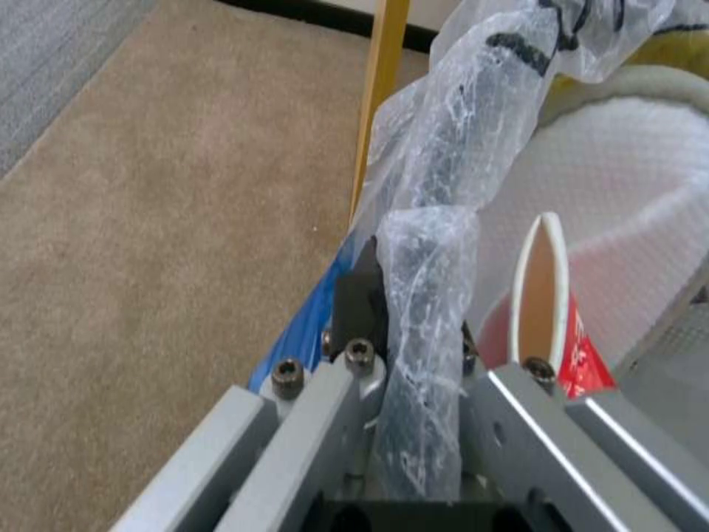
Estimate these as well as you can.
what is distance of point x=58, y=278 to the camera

48.2 cm

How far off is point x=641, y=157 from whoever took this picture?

13.6 cm

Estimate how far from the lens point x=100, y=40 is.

79.8 cm

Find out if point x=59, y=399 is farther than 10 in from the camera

yes

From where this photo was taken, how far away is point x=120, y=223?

54.6 cm

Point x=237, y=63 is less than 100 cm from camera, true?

yes

